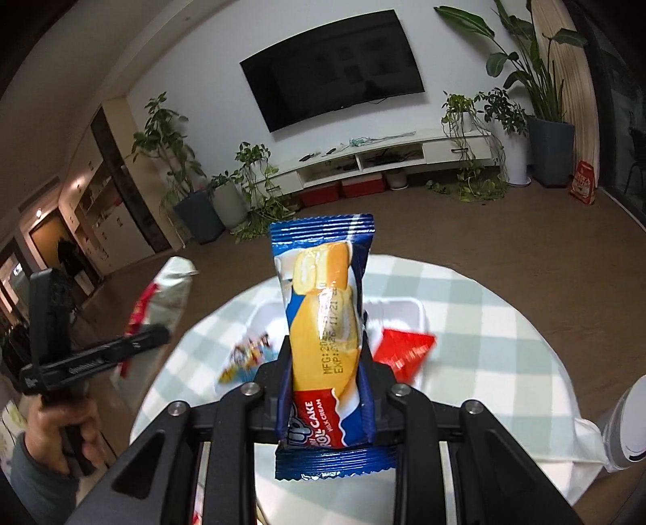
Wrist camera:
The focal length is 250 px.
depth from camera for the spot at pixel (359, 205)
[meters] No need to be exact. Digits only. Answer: 1.82
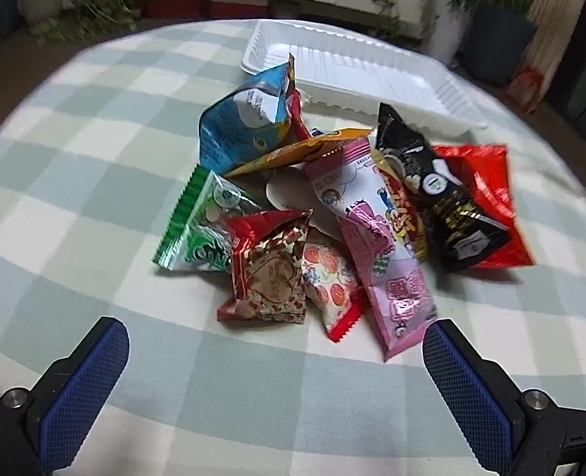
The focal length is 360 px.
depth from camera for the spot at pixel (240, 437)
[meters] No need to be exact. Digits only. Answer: 0.15
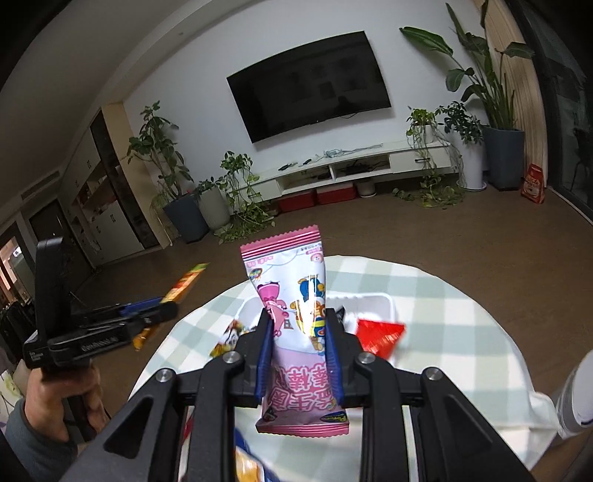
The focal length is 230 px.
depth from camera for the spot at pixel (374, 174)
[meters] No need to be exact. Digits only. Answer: 1.68
